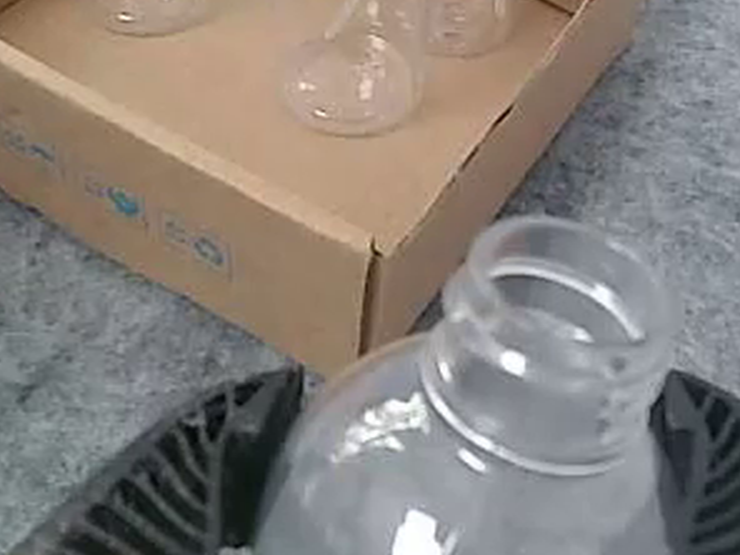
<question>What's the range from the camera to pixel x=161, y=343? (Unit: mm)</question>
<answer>Roughly 265mm.</answer>
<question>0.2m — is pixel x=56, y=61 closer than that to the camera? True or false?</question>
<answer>False</answer>
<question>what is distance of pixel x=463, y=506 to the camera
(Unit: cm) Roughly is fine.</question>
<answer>Depth: 11cm.</answer>
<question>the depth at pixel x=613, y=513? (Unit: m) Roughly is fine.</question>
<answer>That's 0.12m.</answer>
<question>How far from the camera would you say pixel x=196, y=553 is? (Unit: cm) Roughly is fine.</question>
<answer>That's 10cm.</answer>
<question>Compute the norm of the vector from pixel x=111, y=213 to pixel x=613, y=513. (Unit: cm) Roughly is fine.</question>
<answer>Close to 17cm.</answer>
